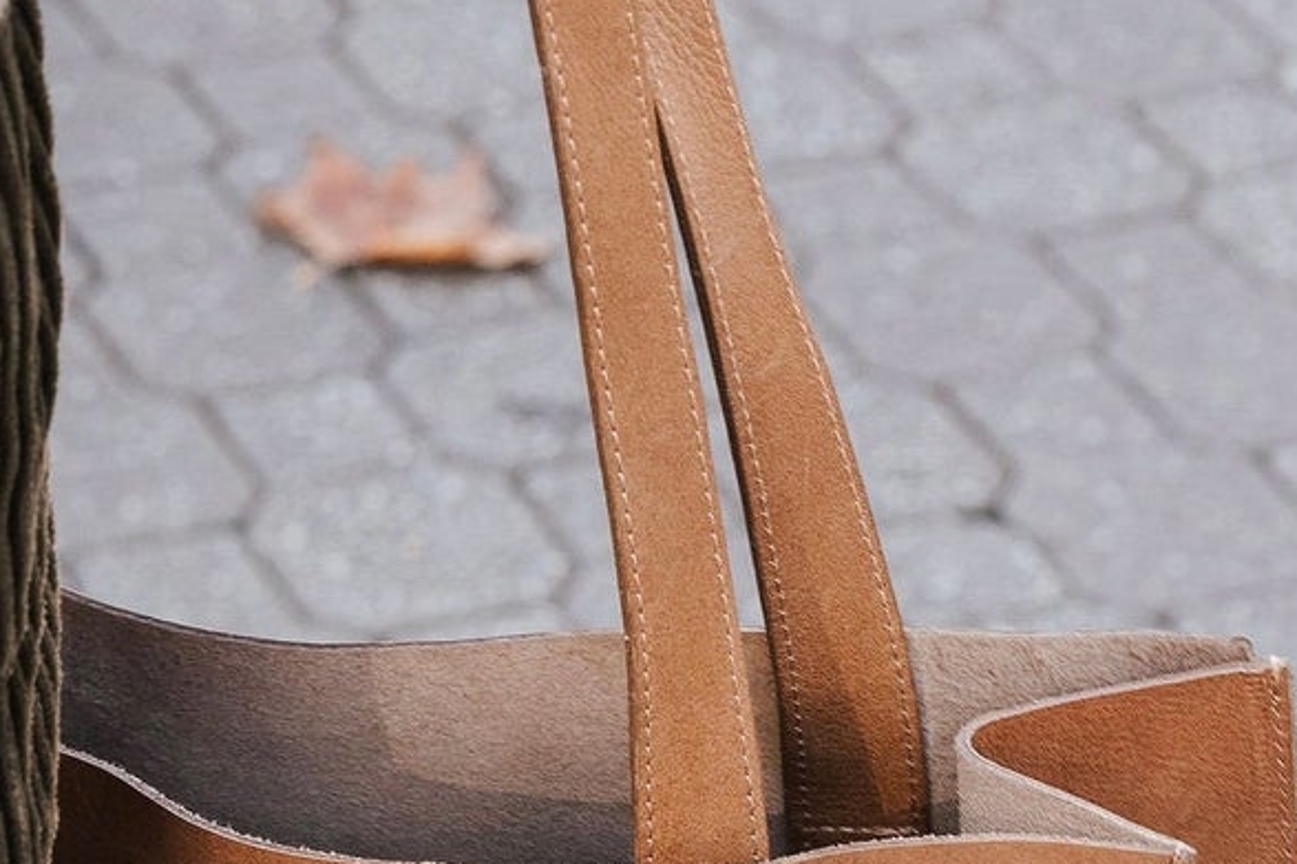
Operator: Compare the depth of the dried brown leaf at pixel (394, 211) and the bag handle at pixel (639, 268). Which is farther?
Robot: the dried brown leaf
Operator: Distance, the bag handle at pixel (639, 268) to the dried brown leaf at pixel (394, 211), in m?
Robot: 1.51m
